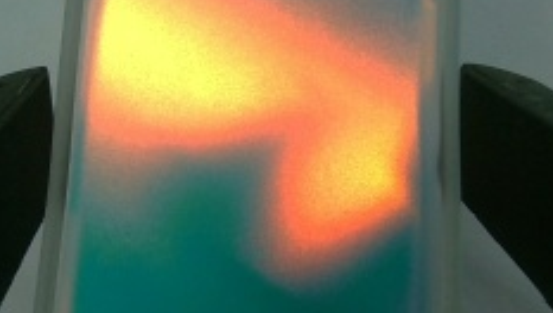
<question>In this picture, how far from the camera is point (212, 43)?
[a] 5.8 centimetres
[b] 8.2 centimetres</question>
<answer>b</answer>
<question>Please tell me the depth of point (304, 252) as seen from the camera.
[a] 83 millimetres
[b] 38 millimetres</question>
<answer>a</answer>
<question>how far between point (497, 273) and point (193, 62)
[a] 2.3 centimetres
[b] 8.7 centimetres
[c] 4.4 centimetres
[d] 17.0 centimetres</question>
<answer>b</answer>
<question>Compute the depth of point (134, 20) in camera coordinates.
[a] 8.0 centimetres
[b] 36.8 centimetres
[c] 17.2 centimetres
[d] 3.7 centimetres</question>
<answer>a</answer>
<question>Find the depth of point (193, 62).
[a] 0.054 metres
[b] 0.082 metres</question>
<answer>b</answer>
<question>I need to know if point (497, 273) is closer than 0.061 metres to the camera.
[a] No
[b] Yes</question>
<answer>a</answer>
